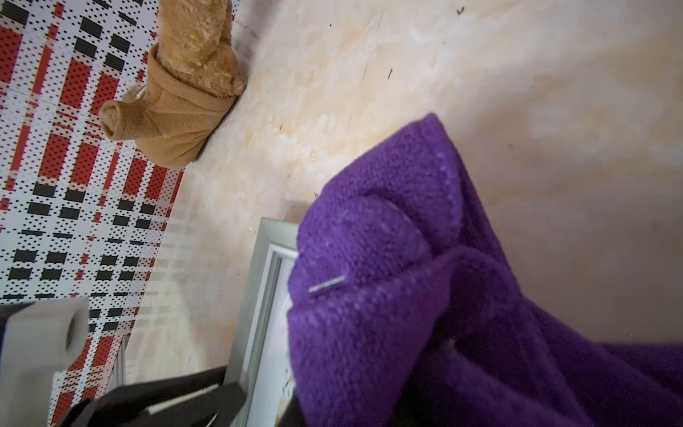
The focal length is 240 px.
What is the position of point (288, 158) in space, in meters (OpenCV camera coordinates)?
(-0.048, -0.045, 0.217)

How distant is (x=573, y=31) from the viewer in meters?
0.097

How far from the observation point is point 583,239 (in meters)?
0.082

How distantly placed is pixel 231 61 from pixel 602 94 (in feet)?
1.198

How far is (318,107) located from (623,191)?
183 mm

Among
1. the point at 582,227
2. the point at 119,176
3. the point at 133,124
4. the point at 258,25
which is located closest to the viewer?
the point at 582,227

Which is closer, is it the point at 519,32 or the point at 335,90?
the point at 519,32

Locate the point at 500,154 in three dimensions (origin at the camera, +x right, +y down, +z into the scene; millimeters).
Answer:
(70, -23, 105)

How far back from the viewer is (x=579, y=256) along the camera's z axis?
82 millimetres

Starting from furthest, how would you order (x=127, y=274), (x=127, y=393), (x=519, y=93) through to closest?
(x=127, y=274), (x=127, y=393), (x=519, y=93)

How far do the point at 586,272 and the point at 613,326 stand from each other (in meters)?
0.016

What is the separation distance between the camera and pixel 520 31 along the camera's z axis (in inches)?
4.36

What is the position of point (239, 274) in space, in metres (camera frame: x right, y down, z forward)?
(-0.099, 0.057, 0.232)

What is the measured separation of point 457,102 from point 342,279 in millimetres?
110

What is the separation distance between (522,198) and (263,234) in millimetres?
170

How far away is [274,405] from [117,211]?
1.757 feet

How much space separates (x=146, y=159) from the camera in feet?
1.584

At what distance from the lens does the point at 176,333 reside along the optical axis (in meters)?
0.314

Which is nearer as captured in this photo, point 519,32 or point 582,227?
point 582,227

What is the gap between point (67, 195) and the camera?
0.429m

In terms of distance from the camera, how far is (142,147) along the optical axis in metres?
0.357

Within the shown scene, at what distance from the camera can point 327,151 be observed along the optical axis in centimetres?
18.3

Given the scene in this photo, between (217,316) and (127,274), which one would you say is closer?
(217,316)
